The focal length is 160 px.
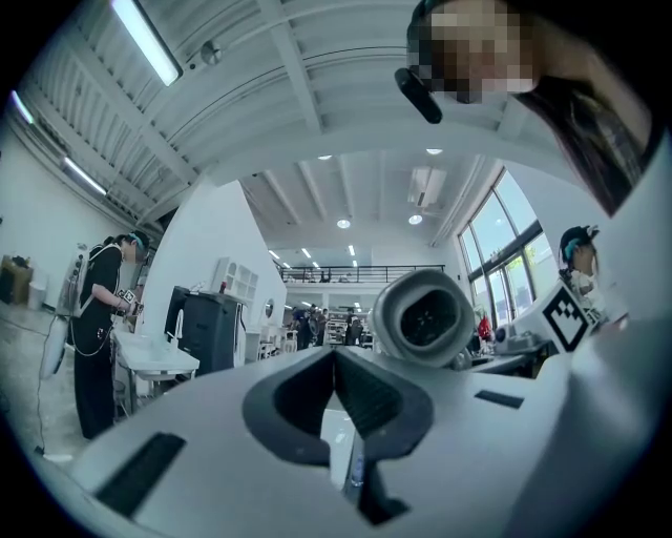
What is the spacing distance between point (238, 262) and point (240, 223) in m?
0.853

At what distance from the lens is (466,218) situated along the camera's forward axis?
4.187 meters

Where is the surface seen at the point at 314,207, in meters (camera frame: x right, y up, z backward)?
(-0.946, 2.910, -7.078)

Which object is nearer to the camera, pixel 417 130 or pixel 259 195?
pixel 417 130

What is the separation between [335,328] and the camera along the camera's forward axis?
6.253 meters

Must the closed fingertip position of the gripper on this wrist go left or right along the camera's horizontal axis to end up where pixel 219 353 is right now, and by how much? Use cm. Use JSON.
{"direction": "left", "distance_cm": 110.4}

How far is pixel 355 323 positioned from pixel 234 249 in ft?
11.433

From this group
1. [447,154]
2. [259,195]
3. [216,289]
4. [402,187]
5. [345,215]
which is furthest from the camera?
[345,215]

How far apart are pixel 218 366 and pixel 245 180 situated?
21.358 ft

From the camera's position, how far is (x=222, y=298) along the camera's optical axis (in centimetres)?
135.3

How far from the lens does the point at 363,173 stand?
517.1cm

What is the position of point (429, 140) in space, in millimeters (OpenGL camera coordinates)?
(827, 1127, -1024)

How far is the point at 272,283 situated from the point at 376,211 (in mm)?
5356

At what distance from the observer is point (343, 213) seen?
24.097 ft

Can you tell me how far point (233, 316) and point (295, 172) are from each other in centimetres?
573.4

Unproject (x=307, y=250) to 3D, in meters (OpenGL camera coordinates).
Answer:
(-1.440, 0.998, -8.139)

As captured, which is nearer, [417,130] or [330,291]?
[417,130]

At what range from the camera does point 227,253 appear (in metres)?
2.703

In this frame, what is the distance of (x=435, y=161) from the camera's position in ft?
13.081

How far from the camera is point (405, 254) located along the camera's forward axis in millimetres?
6634

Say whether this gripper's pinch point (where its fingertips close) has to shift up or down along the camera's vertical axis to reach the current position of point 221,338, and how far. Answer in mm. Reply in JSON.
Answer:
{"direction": "down", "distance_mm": 615}

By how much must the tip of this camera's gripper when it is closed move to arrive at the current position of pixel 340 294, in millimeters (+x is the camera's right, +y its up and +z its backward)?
(237, -978, -6336)

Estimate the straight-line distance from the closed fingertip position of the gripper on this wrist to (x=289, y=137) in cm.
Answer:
175.7

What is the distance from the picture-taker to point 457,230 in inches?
189.26

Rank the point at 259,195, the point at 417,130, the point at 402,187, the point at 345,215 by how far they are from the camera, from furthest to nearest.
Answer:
the point at 345,215, the point at 259,195, the point at 402,187, the point at 417,130

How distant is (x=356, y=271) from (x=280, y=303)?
12.145 feet

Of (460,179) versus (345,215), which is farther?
(345,215)
